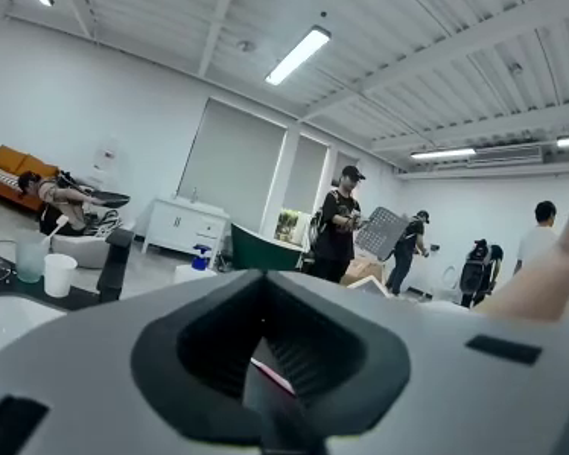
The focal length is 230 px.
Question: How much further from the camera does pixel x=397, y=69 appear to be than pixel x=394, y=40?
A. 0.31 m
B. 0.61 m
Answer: A

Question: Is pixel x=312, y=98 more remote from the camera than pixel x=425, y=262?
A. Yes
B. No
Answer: B

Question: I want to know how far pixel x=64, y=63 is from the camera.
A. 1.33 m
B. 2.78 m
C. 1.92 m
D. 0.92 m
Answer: C

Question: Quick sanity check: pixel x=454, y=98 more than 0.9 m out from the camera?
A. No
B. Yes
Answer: B

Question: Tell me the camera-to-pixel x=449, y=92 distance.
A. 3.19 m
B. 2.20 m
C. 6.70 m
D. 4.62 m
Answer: B

